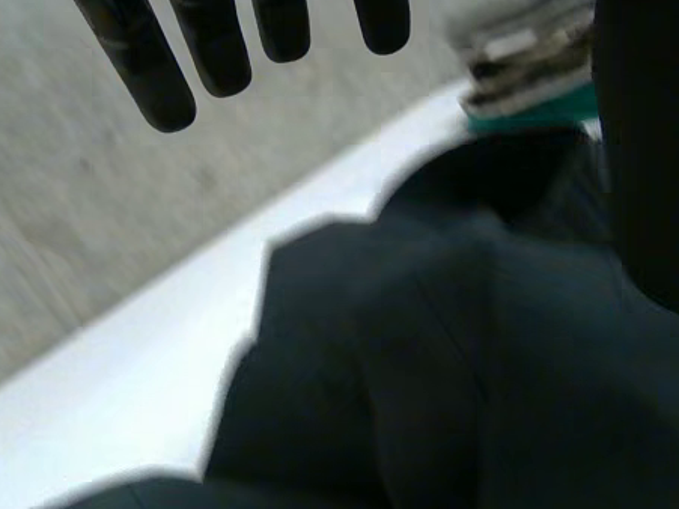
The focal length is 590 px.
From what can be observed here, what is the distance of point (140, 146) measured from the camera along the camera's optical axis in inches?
27.12

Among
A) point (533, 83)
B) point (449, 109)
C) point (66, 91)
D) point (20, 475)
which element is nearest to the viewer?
point (20, 475)

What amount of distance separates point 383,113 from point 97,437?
0.623 meters

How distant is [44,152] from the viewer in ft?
2.075

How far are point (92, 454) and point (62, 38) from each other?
1.455ft

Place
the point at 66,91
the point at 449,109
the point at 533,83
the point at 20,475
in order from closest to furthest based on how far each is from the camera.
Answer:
the point at 20,475 < the point at 533,83 < the point at 66,91 < the point at 449,109

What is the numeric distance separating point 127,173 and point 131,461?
38.8 centimetres

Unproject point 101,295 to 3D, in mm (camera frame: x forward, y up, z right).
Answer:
(676, -45, -262)

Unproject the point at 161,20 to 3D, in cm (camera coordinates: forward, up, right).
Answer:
(68.8, 27.3, -20.6)

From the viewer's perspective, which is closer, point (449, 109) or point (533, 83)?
point (533, 83)

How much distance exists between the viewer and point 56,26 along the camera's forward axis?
630 mm

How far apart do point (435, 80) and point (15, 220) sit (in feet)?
2.103

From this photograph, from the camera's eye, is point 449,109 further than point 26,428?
Yes

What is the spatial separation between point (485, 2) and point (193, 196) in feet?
1.327

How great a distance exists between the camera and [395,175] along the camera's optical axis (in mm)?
641

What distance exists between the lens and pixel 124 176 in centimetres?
68.1

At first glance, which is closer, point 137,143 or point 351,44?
point 137,143

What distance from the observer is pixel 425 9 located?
93.1 centimetres

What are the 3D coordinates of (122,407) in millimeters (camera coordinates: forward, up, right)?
(452, -112, -158)

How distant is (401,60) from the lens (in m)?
0.907

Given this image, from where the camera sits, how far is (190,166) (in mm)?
725

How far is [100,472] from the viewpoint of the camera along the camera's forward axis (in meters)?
0.387

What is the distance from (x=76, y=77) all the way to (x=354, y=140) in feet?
1.243
